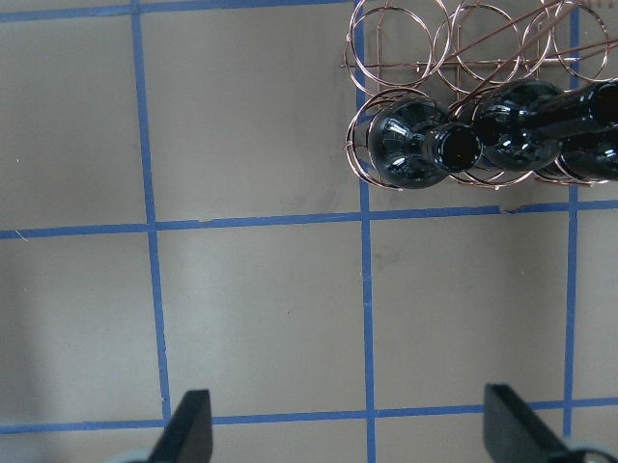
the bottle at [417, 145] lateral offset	right: 6.4 cm
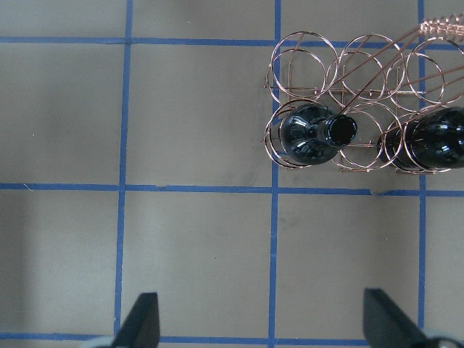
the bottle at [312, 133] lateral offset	right: 7.0 cm
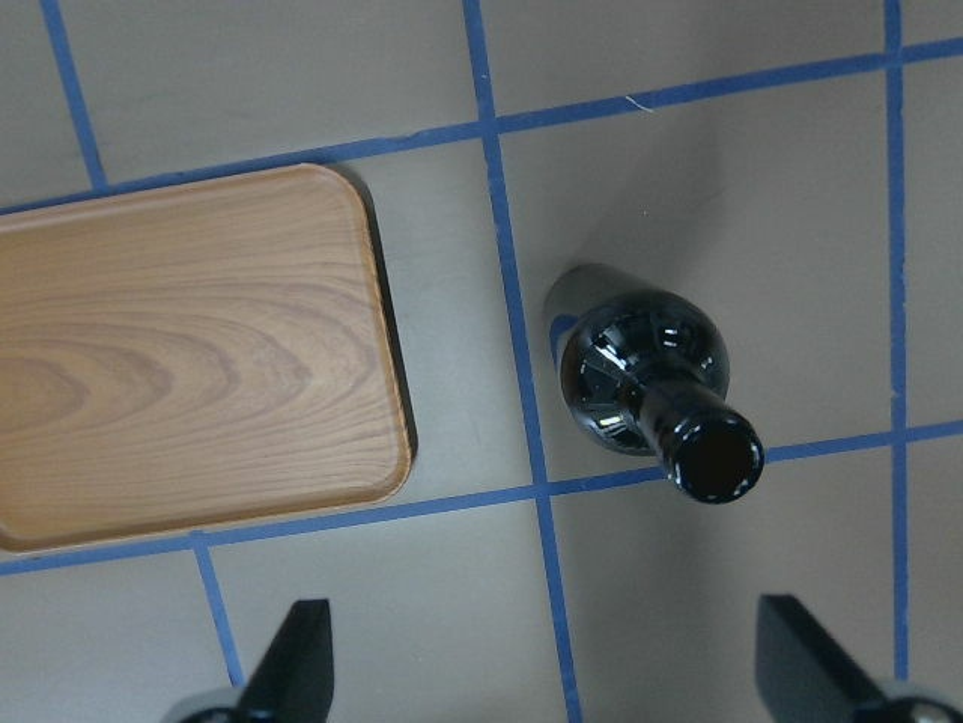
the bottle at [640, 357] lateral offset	right: 4.8 cm
